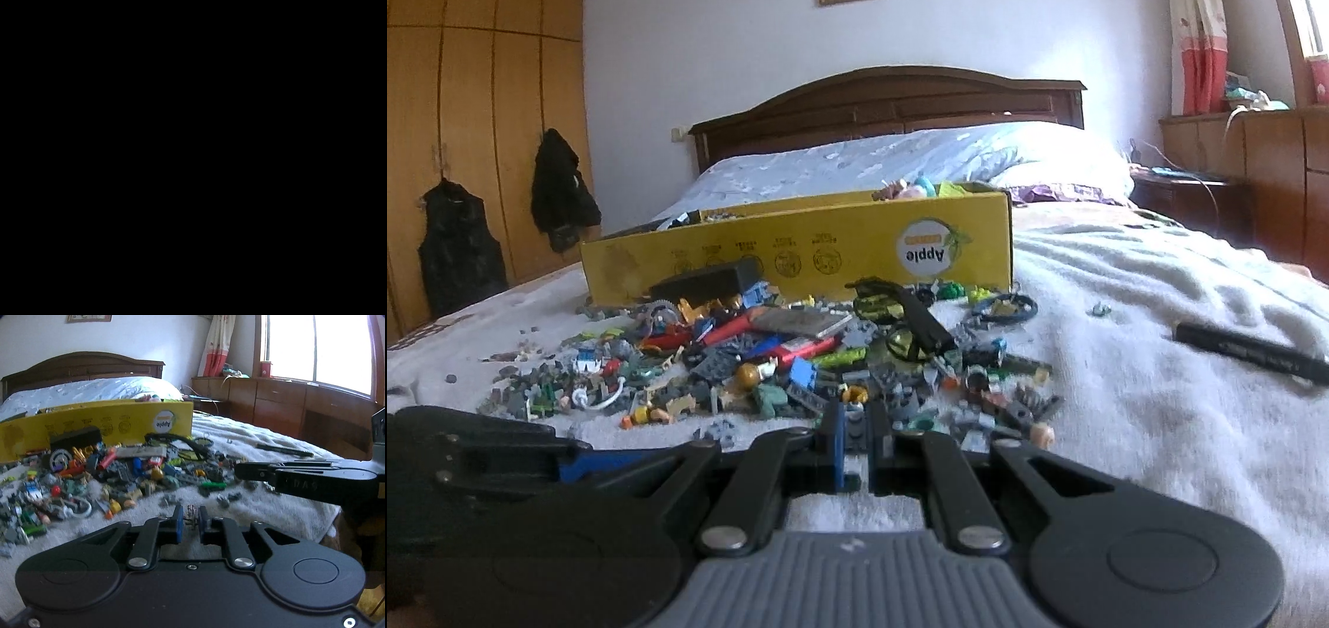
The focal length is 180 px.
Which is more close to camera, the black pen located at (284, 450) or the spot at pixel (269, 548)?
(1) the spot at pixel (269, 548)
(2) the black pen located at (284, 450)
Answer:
(1) the spot at pixel (269, 548)
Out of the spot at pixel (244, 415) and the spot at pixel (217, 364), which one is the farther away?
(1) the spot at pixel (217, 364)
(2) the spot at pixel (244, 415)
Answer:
(1) the spot at pixel (217, 364)
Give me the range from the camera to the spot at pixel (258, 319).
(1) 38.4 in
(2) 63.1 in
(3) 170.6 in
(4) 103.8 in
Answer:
(2) 63.1 in
